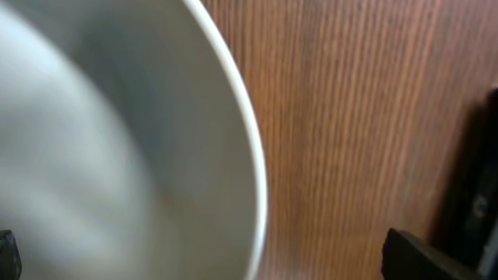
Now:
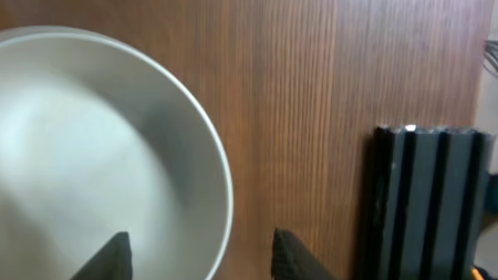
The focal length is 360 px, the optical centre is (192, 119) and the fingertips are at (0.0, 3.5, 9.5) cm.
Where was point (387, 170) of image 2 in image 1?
out of view
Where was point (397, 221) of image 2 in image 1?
out of view
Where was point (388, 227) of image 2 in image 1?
[496, 242]
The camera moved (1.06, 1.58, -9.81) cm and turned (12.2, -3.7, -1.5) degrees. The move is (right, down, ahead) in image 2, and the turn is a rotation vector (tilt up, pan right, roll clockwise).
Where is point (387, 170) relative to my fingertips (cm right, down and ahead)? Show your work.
Match in image 1: out of view, so can't triangulate
Depth ~ 22.2 cm
Right of the camera = (x - centre x) * depth / focal length = (387 - 192) * 22.2 / 360 = 12.0 cm
Down from the camera = (y - centre y) * depth / focal length = (170 - 119) * 22.2 / 360 = 3.1 cm
From the fingertips = (right, down, depth) - fingertips = (12.0, 3.1, 22.2) - (0.0, 3.5, 9.5) = (12.0, -0.4, 12.7) cm
Between the fingers? no
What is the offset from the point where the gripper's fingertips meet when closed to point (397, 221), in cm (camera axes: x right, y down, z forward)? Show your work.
Match in image 1: out of view, so can't triangulate
Depth ~ 22.7 cm
Right of the camera ~ 13.1 cm
Down from the camera ~ 6.5 cm
From the fingertips = (right, down, depth) - fingertips = (13.1, 6.5, 22.7) - (0.0, 3.5, 9.5) = (13.1, 3.0, 13.2) cm
Between the fingers? no
